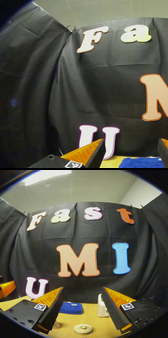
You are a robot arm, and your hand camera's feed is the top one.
Operator: Determine the additional camera distance of the surface at column 78, row 105 over the surface at column 122, row 165. Report lengths in meters.
Robot: 0.389 m.
Operator: how far behind the folded blue cloth located at column 140, row 165, depth-wise, is the surface at column 161, row 32 (meters)?
Robot: 0.238 m.
Operator: how far away is the surface at column 104, row 63 from the camera in this shot
Report lengths in meters.
Robot: 0.727 m.
